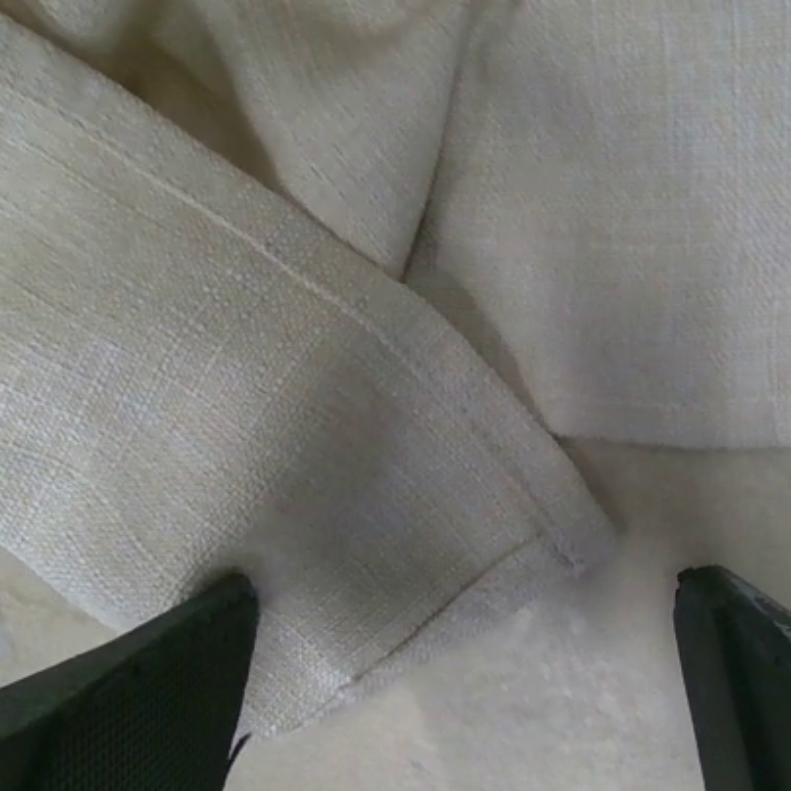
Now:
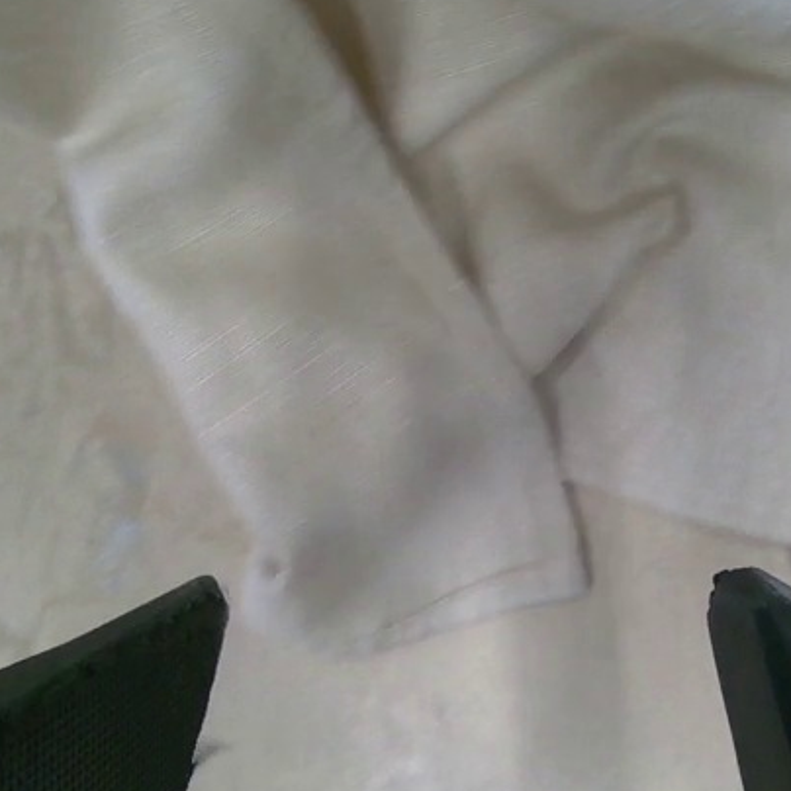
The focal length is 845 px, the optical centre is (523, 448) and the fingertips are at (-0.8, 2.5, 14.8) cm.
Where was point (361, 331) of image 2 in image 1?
[134, 319]
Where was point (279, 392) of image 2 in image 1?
[77, 444]
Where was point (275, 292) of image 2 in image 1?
out of view
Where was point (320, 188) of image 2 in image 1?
out of view
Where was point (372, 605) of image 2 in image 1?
[326, 659]
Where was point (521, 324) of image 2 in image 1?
[352, 218]
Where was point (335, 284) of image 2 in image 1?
[70, 268]
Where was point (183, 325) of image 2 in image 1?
out of view
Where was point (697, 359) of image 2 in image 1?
[600, 201]
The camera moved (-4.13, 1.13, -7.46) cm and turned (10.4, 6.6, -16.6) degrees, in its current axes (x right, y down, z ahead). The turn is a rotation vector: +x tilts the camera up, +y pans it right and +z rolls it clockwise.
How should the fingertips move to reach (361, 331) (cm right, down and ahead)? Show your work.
Match in image 1: (134, 319)
Lens distortion: small
Without the rotation = (134, 319) rotated by (-10.4, -6.6, 16.6) degrees = (55, 345)
Disparity in x = 55 − 361 = -306 px
Pixels from centre = 55 − 523 = -468 px
Depth = (focal length × move right − pixels from centre × move ahead) / disparity = (845 × (-4.13) − (-468) × (-7.46)) / (-306) = (-3489.85 − 3491.28) / (-306) = -6981.13 / (-306) = 22.8 cm
Right of the camera = (x − centre x) × depth / focal length = (361 − 523) × 22.8 / 845 = -4.4 cm
Down from the camera = (y − centre y) × depth / focal length = (331 − 448) × 22.8 / 845 = -3.2 cm
Offset = (right, down, depth) − fingertips = (-4.4, -3.2, 22.8) − (-0.8, 2.5, 14.8) = (-3.6, -5.7, 8.0) cm
Is that point where the fingertips would close? no
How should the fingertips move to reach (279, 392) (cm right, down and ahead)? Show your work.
Match in image 1: (77, 444)
Lens distortion: small
Without the rotation = (77, 444) rotated by (-10.4, -6.6, 16.6) degrees = (-57, 449)
Disparity in x = -57 − 279 = -336 px
Pixels from centre = -57 − 523 = -580 px
Depth = (focal length × move right − pixels from centre × move ahead) / disparity = (845 × (-4.13) − (-580) × (-7.46)) / (-336) = (-3489.85 − 4326.8) / (-336) = -7816.65 / (-336) = 23.3 cm
Right of the camera = (x − centre x) × depth / focal length = (279 − 523) × 23.3 / 845 = -6.7 cm
Down from the camera = (y − centre y) × depth / focal length = (392 − 448) × 23.3 / 845 = -1.5 cm
Offset = (right, down, depth) − fingertips = (-6.7, -1.5, 23.3) − (-0.8, 2.5, 14.8) = (-5.9, -4.0, 8.5) cm
Is that point where the fingertips would close? no
